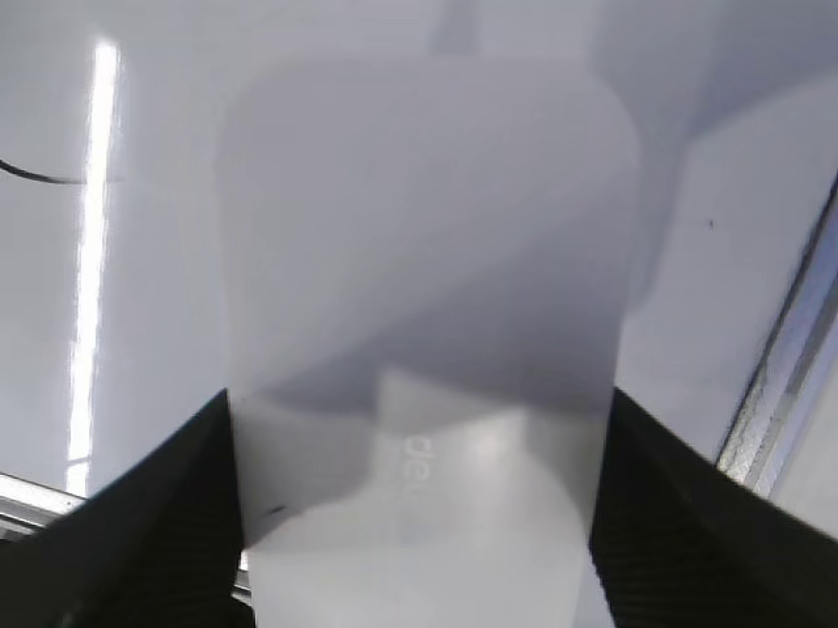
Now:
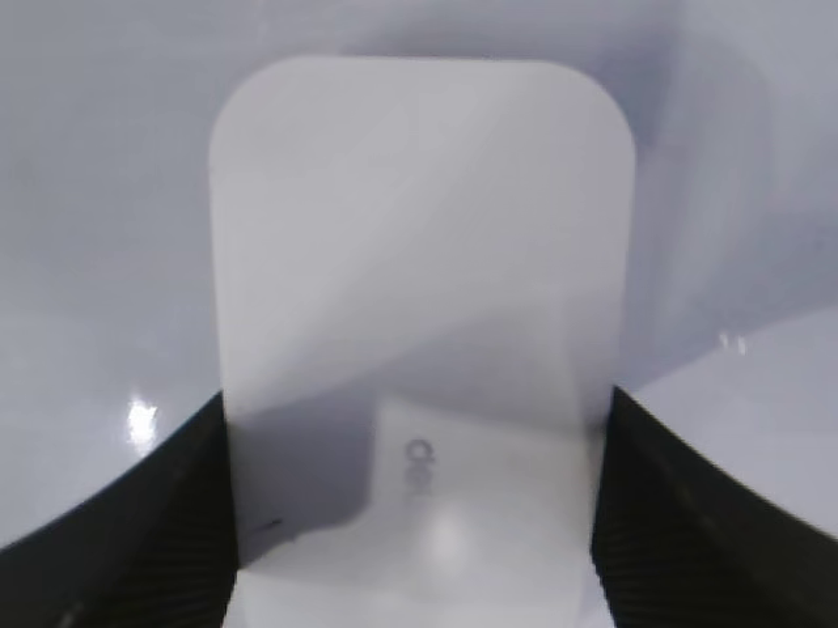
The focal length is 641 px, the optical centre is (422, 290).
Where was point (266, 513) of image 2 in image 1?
moved
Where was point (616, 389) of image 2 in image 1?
on the gripper
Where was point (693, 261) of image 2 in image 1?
out of view
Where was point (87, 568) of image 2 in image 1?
on the gripper
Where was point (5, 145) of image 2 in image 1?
out of view
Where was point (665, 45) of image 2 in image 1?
out of view
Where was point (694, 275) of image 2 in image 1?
out of view
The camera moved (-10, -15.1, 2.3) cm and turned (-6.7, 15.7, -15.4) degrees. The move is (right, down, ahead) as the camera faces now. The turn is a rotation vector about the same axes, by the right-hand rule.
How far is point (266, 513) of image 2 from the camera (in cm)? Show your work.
In image 1: it moved, so can't triangulate
Estimated depth ≈ 10.6 cm
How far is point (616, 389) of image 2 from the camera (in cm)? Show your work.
In image 1: it moves with the camera, so can't triangulate
Estimated depth ≈ 11.1 cm
